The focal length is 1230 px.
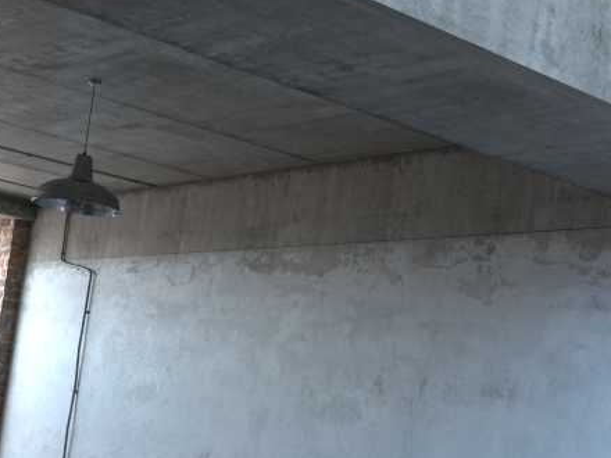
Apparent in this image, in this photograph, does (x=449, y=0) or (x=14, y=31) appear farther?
(x=14, y=31)

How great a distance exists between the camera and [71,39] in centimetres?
669

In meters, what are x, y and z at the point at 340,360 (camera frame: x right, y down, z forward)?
(0.23, 0.87, 8.18)

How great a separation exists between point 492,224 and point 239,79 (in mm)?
1697

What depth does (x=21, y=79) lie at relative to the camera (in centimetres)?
769

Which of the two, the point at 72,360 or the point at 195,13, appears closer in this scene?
the point at 195,13

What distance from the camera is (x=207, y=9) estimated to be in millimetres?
4385

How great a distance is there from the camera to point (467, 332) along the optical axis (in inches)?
287

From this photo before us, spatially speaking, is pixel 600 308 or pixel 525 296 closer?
pixel 600 308

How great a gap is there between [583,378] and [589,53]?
7.78 ft

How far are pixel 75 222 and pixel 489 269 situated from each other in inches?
211

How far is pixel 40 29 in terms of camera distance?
260 inches

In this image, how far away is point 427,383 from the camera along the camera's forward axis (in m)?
7.47

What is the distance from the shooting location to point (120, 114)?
821 cm

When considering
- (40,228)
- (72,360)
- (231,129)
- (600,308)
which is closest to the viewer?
(600,308)

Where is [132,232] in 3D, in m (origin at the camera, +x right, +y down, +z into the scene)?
(-1.45, 0.04, 10.71)

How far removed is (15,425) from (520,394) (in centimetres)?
632

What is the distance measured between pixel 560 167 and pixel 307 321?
10.0 feet

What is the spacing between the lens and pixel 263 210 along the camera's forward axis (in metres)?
9.24

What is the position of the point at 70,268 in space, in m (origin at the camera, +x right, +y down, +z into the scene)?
(-2.11, 0.37, 11.50)

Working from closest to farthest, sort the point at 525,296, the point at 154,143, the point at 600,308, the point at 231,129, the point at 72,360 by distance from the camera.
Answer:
the point at 600,308 < the point at 525,296 < the point at 231,129 < the point at 154,143 < the point at 72,360

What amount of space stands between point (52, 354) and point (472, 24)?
791cm

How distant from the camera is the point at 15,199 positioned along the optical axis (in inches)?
479
